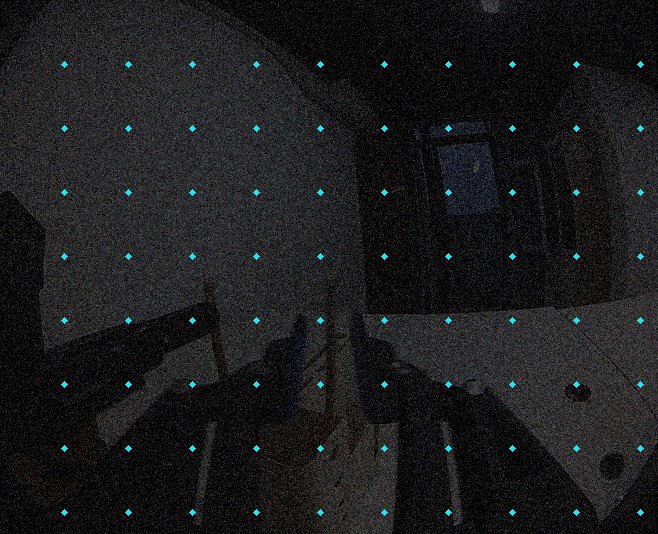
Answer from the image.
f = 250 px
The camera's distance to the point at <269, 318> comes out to 0.9 m.
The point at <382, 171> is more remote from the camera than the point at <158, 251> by 1.4 m.
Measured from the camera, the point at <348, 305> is 1.9 m away.
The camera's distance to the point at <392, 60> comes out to 1.8 m.
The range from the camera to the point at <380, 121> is 2.8 m.
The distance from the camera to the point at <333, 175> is 1.8 m.
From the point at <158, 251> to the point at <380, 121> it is 2.9 m.
